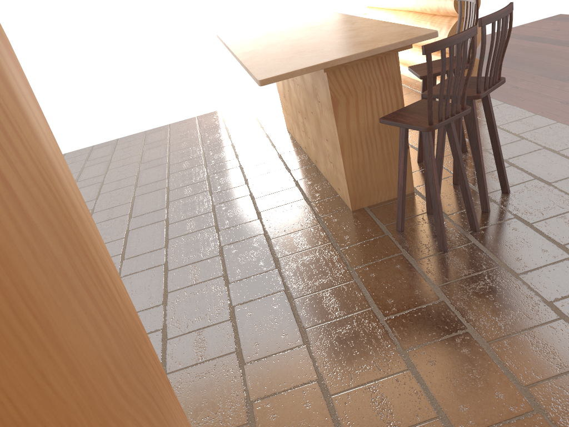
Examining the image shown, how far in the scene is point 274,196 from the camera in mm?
4504

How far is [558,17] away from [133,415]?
371 inches

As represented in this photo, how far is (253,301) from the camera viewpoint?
318 centimetres

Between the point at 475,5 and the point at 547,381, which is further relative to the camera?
the point at 475,5

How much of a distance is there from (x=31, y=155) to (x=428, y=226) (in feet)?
10.4

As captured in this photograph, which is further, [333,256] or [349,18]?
[349,18]

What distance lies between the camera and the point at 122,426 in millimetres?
713

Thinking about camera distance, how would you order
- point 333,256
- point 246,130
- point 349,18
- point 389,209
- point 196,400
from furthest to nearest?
point 246,130, point 349,18, point 389,209, point 333,256, point 196,400

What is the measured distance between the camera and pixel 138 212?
16.1ft

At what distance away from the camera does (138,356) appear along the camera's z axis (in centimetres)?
77

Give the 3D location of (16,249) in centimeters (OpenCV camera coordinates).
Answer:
(-31, 4, 58)

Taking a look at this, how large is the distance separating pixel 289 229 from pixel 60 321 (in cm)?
330

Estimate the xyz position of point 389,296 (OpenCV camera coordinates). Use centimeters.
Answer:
(62, 49, 292)

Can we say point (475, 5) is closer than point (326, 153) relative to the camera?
Yes

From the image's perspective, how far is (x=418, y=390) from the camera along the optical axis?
7.52ft

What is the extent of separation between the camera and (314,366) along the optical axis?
8.42ft

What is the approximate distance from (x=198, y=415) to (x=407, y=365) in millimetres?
1068

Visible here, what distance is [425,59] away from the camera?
20.3 feet

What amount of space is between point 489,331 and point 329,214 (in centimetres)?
172

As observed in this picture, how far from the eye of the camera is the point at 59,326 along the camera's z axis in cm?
62

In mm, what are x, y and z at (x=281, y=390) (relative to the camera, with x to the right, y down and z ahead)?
(-15, 889, 2476)

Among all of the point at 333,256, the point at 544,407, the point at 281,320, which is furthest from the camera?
the point at 333,256

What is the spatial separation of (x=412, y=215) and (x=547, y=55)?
4.23 m
